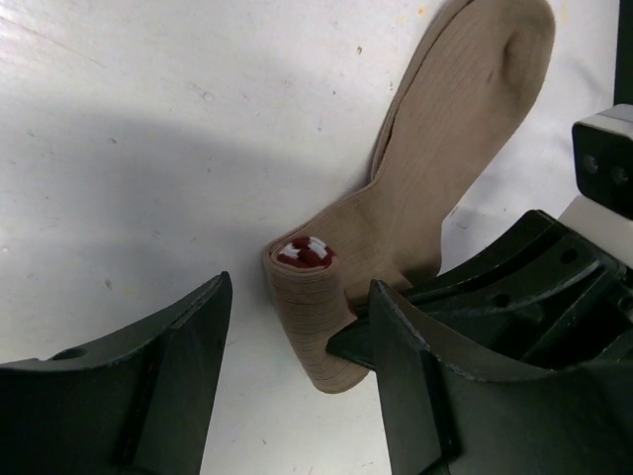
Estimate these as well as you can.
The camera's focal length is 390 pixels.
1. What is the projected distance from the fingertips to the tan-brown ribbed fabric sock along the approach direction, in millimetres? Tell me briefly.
Looks like 125 millimeters.
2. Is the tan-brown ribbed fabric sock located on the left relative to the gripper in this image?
No.
